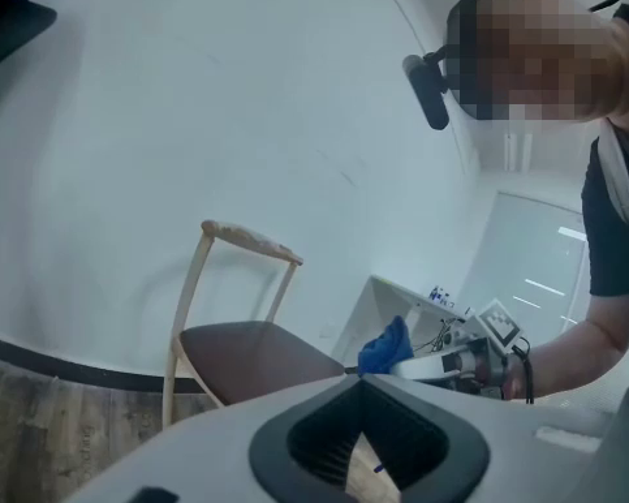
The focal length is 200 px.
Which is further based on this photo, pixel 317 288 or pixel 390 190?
pixel 390 190

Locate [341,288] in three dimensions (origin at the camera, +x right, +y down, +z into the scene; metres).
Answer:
(0.141, 0.194, 1.008)

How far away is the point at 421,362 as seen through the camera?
0.17m

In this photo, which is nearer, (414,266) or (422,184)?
(422,184)

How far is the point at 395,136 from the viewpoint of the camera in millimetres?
968

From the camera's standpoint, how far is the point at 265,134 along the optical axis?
637 millimetres

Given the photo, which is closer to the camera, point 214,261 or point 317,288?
point 214,261

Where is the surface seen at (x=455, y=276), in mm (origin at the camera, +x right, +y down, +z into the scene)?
(1529, 240, 1796)

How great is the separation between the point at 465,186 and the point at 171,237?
2.41m

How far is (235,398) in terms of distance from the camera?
0.30m

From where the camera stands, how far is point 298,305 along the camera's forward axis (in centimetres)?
87.8

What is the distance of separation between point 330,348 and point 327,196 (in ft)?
2.76

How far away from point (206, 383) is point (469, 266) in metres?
2.34

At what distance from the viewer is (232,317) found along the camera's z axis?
71.1 centimetres

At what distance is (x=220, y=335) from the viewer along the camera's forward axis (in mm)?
482

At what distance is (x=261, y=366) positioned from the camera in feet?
1.39

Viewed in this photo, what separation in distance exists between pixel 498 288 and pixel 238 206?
2.26m
